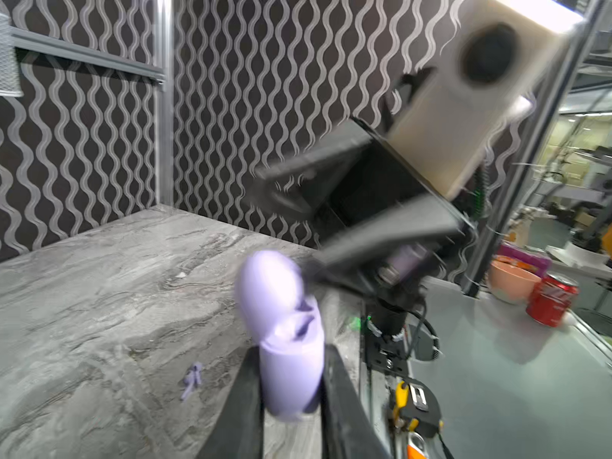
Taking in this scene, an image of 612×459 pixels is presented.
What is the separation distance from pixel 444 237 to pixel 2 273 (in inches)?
28.57

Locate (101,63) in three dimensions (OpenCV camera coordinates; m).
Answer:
(-0.493, -0.374, 0.577)

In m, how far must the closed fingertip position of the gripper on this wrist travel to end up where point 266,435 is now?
0.31

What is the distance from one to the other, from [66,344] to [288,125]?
64.6 centimetres

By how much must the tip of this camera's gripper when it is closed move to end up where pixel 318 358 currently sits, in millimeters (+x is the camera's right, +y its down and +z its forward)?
(8, -10, -20)

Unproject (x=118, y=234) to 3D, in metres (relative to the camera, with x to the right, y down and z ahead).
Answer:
(-0.493, 0.011, 0.652)

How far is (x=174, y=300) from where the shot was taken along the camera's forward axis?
495 millimetres

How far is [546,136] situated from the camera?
58.6 cm

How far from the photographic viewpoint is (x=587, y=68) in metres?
0.54

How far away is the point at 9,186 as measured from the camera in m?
0.50

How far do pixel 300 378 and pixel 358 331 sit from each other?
0.49 meters

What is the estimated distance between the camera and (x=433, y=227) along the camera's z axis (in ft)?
0.40

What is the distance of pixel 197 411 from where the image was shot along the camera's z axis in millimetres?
338

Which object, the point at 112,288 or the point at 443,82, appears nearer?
the point at 443,82

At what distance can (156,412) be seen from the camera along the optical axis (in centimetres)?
32.7

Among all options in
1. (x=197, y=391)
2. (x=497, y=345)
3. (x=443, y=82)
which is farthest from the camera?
(x=497, y=345)

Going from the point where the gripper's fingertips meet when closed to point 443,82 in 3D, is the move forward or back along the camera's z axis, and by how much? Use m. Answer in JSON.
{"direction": "forward", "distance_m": 0.026}

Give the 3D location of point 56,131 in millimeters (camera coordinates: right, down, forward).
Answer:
(-572, -209, 552)

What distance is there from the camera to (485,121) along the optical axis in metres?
0.12

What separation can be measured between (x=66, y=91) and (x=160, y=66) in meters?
0.29

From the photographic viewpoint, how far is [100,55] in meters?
0.57

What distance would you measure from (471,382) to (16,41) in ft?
3.25

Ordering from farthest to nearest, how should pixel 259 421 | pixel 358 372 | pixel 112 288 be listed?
pixel 112 288 > pixel 358 372 > pixel 259 421

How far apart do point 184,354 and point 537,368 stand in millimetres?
658

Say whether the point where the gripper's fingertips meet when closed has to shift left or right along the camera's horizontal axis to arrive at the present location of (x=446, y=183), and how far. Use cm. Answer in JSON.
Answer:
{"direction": "right", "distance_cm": 8.2}

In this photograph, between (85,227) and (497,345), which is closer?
(497,345)

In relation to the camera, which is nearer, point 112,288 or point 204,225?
point 112,288
